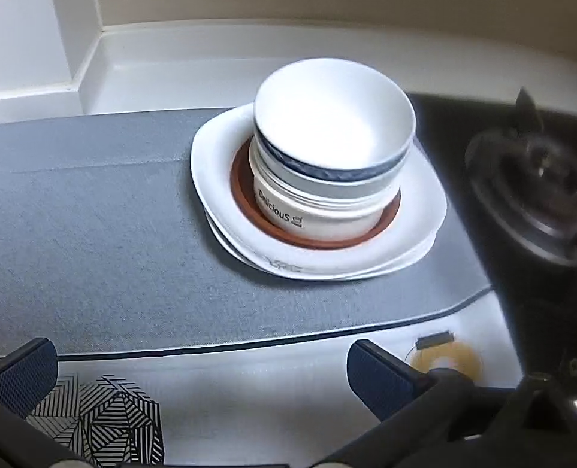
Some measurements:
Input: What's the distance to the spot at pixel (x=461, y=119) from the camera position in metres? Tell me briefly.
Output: 0.484 m from the camera.
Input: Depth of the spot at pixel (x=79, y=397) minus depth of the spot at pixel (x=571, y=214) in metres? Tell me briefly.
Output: Looks like -0.125 m.
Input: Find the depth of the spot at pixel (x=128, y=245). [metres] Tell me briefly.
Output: Looks like 0.324 m.
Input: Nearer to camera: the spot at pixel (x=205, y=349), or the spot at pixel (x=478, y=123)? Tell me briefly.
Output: The spot at pixel (x=205, y=349) is nearer the lens.
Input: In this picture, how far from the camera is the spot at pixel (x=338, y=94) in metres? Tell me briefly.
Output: It's 0.308 m away.
